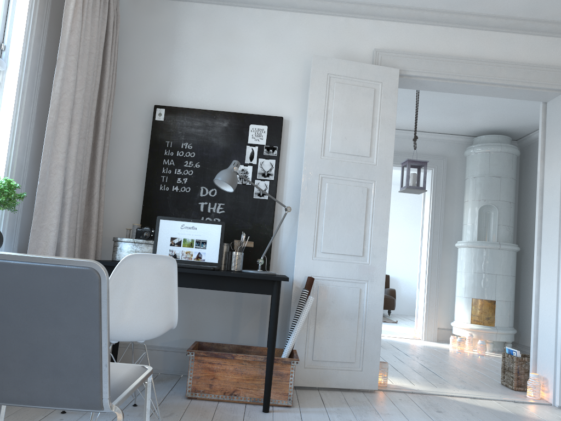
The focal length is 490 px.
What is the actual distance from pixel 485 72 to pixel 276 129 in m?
1.63

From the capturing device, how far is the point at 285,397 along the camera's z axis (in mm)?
2854

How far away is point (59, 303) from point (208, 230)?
2.02 metres

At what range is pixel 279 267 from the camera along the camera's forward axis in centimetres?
352

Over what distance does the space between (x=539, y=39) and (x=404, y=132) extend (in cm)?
296

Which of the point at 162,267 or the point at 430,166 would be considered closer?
the point at 162,267

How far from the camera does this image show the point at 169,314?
2.35 m

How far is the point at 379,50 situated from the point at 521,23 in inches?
43.0

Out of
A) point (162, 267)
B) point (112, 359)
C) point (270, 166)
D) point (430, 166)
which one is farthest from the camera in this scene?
point (430, 166)

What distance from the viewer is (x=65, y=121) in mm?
2779

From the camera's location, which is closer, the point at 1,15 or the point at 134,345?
the point at 1,15

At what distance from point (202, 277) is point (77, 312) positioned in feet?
5.44

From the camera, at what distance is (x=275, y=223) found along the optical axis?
3553 millimetres

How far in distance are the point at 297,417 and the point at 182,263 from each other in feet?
3.86

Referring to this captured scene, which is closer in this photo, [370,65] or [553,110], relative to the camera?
[370,65]

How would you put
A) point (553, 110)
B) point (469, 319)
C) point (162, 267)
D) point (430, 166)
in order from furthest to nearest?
point (430, 166), point (469, 319), point (553, 110), point (162, 267)

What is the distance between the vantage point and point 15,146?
2700 millimetres

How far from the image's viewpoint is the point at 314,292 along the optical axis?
133 inches

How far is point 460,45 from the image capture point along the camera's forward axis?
12.2 feet

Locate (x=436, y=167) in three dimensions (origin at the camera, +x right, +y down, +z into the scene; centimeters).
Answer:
(214, -71, 666)

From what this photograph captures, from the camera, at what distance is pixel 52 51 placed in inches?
121

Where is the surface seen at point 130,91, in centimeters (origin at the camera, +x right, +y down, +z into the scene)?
(-112, -95, 362)

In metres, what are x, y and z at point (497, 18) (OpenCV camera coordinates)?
(1.63, -1.50, 3.64)
